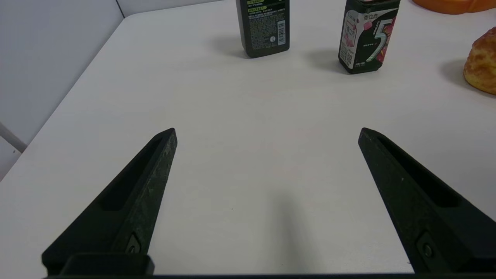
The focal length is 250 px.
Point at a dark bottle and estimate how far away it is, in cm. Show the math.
Pixel: (262, 14)
Edge pixels: (240, 28), (289, 28)
Size in pixels = 289 - 240 = 49 px
True size ≈ 6.6 cm
Distance from the camera = focal length × true size / size in pixels = 250 × 6.6 / 49 = 33.7 cm
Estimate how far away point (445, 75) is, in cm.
27.3
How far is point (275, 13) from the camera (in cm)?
31.2
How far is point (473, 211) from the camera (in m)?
0.072
